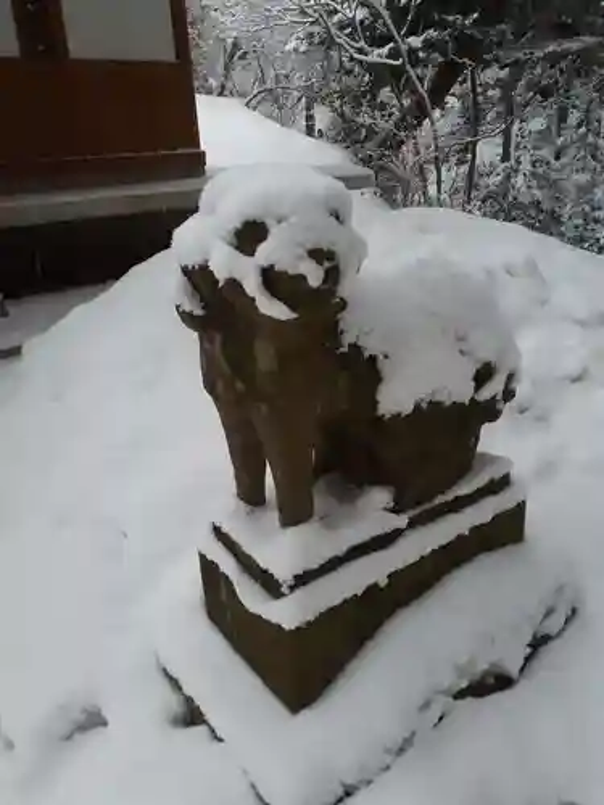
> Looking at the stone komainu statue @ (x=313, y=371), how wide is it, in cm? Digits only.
43.9
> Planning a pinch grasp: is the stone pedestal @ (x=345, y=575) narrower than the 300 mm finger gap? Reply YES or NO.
NO.
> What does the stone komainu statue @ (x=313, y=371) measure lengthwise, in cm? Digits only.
69.7
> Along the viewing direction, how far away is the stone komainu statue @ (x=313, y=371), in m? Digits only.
2.090
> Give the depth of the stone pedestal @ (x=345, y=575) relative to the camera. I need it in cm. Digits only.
225.3
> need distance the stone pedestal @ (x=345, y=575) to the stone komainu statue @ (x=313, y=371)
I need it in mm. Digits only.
441
